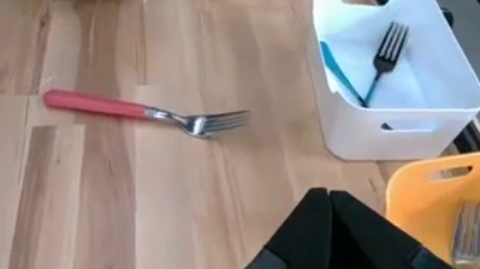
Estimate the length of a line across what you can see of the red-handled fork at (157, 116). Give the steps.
Physical span ~ 17.9 cm
Edges: (46, 104), (239, 125)
Span in the image = sqrt((239 - 46)**2 + (125 - 104)**2) = 194 px
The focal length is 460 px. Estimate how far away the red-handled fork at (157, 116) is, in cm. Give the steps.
Depth = focal length * physical span / span in the image = 460 * 17.9 / 194 = 42.4 cm
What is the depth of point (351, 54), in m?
0.544
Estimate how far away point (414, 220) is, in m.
0.400
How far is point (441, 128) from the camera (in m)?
0.408
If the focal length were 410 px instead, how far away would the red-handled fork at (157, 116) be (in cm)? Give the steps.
Depth = focal length * physical span / span in the image = 410 * 17.9 / 194 = 37.8 cm
